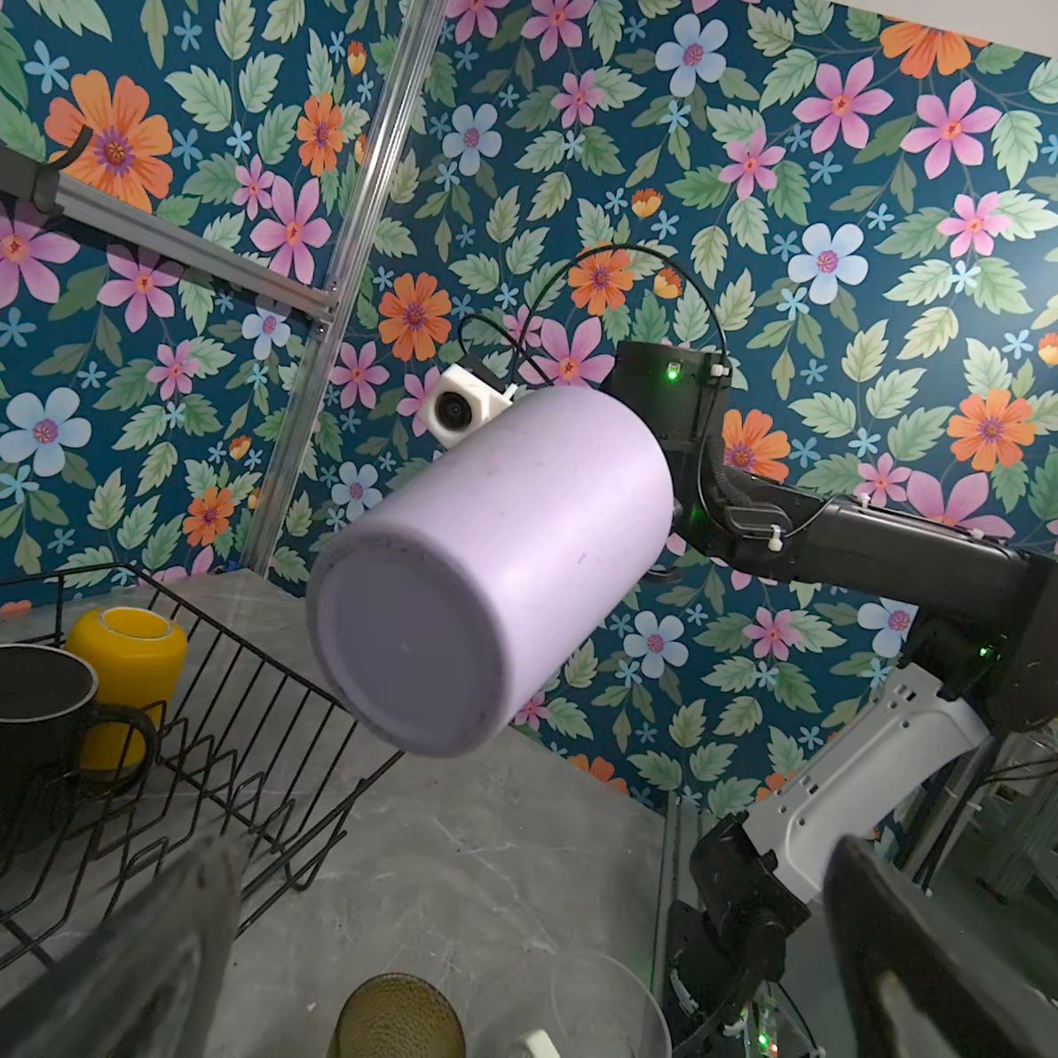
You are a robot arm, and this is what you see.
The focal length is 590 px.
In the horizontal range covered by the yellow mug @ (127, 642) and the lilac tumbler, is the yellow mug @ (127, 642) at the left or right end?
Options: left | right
left
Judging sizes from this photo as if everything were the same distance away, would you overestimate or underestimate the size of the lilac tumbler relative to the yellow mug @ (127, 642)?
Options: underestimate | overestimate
overestimate
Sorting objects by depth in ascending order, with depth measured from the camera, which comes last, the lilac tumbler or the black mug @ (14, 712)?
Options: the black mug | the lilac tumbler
the black mug
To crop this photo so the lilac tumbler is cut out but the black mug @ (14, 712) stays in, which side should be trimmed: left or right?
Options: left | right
right
